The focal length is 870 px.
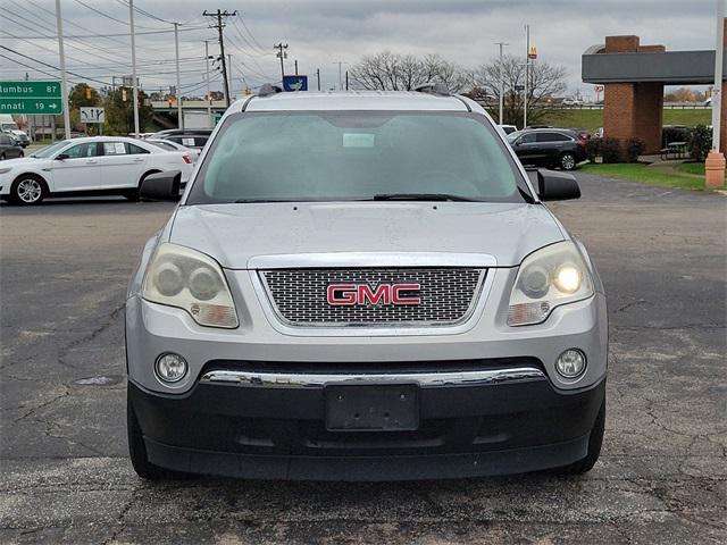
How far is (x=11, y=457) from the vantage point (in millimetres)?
4379

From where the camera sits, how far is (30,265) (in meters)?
11.0

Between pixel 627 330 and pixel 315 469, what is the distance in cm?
438

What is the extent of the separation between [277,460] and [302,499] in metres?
0.60

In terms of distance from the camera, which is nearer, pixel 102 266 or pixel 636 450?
pixel 636 450

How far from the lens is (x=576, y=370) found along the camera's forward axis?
133 inches

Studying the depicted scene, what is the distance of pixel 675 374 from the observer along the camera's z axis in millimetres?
5793

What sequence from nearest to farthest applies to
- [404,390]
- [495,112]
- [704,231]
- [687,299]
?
1. [404,390]
2. [687,299]
3. [704,231]
4. [495,112]

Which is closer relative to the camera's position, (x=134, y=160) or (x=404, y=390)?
(x=404, y=390)

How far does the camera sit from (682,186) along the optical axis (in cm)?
2386

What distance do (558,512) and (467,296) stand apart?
1.06m

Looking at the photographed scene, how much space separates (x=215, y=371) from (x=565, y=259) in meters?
1.48

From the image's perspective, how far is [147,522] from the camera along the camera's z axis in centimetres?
361

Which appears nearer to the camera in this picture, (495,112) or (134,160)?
(134,160)

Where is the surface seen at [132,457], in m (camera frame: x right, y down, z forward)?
(-1.02, 0.82, 3.87)

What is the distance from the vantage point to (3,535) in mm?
3514

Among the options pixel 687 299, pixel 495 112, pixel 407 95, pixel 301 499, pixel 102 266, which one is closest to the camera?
pixel 301 499

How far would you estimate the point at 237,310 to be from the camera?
3.32 metres

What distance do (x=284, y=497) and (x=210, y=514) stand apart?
34 cm

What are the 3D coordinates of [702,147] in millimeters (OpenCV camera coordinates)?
(13230, -4898, 34062)

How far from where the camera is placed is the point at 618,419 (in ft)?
16.0

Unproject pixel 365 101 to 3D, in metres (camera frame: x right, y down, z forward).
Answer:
(0.01, -1.00, 5.08)

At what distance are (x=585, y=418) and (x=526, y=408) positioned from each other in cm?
33
